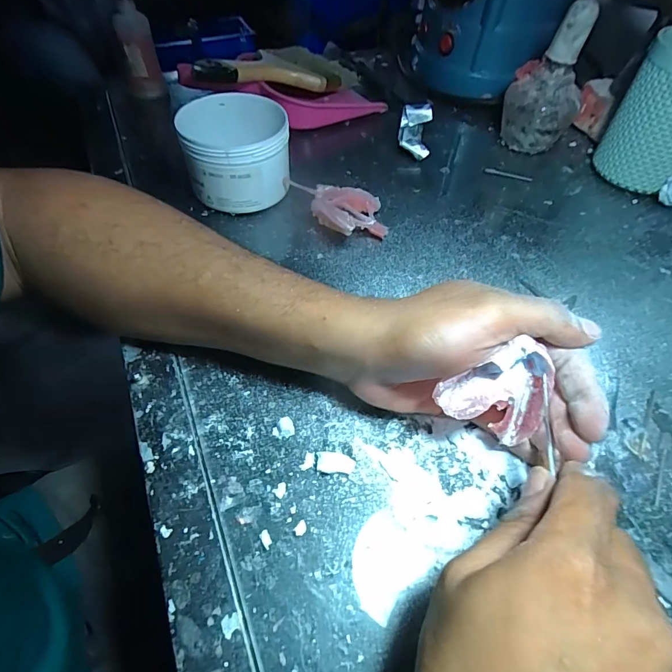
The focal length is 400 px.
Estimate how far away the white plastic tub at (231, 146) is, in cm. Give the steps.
Endpoints: (231, 92), (231, 215)
True size ≈ 10.8 cm
Apparent size = 215 - 92 = 123 px
Distance from the camera = focal length · true size / apparent size = 400 · 10.8 / 123 = 35.1 cm
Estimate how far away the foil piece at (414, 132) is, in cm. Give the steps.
Endpoints: (424, 103), (418, 161)
True size ≈ 6.4 cm
Apparent size = √((424 - 418)² + (161 - 103)²) = 58 px
Distance from the camera = focal length · true size / apparent size = 400 · 6.4 / 58 = 44.1 cm
